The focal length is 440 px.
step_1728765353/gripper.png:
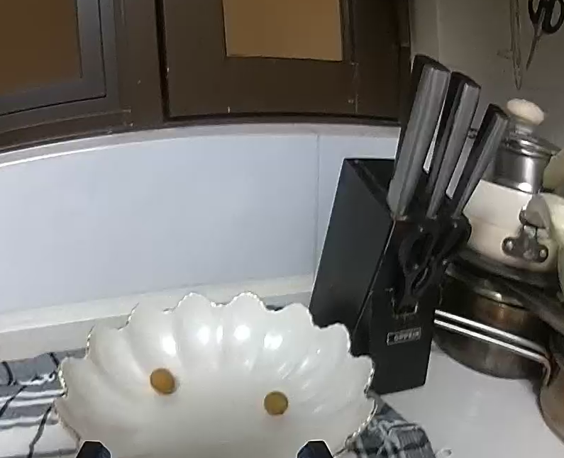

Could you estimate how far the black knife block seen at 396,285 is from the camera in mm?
413
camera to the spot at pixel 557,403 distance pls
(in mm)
377
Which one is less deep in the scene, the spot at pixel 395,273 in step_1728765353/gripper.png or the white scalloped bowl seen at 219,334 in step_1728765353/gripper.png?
spot at pixel 395,273 in step_1728765353/gripper.png
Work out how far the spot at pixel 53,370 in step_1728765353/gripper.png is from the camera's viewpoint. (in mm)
440
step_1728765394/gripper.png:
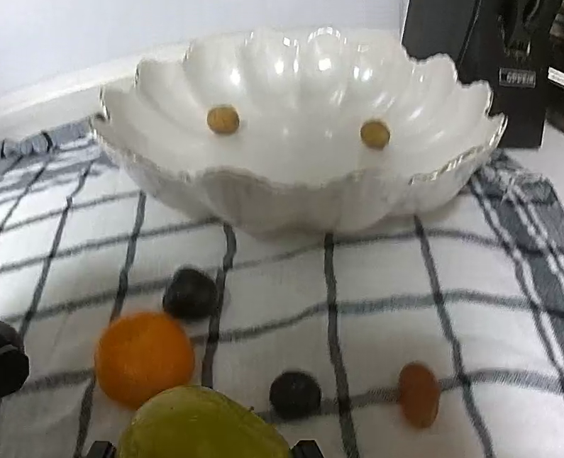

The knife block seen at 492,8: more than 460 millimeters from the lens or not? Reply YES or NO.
NO
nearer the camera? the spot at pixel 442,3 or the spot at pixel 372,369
spot at pixel 372,369
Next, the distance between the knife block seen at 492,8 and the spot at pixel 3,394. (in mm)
400
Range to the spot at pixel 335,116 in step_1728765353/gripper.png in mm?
613
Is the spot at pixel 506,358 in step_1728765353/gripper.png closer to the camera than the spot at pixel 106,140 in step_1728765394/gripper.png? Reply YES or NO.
NO
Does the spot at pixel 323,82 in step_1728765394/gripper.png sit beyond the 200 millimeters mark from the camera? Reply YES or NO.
YES
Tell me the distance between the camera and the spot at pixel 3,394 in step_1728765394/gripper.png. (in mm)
129
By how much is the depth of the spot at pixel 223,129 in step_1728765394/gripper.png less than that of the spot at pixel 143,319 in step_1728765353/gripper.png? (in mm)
96
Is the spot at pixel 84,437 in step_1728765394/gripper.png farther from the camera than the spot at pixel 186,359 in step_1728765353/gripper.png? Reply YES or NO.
NO
